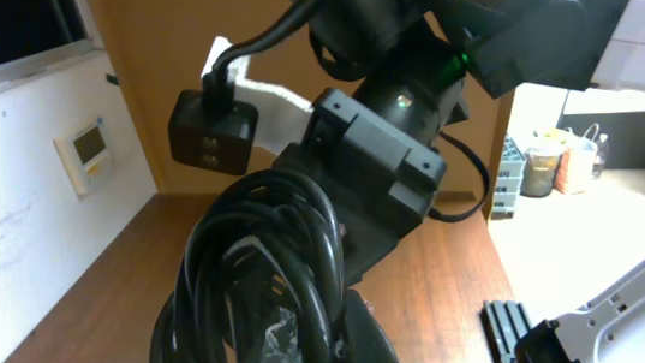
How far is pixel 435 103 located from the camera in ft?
0.707

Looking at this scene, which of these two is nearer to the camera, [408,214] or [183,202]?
[408,214]

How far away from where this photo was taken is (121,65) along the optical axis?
87.7 centimetres

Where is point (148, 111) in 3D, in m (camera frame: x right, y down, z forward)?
(-0.414, -0.168, 0.928)

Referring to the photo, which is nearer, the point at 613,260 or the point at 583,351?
the point at 583,351

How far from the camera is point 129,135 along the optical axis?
0.922 metres

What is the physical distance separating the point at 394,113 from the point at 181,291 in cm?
13.3

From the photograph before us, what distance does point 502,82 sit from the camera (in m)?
0.203

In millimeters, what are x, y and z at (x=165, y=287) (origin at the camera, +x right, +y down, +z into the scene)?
(-292, 197, 731)

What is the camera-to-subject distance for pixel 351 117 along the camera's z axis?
168 mm

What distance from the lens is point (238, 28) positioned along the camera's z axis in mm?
800

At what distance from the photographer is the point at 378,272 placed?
715mm

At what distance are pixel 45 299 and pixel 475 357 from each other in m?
0.720

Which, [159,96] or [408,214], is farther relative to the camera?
[159,96]

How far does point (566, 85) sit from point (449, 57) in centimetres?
6.5

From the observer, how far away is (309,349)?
0.075 m

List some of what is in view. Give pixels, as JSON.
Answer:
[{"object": "coils", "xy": [258, 269]}]

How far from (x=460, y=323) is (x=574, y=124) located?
2237mm
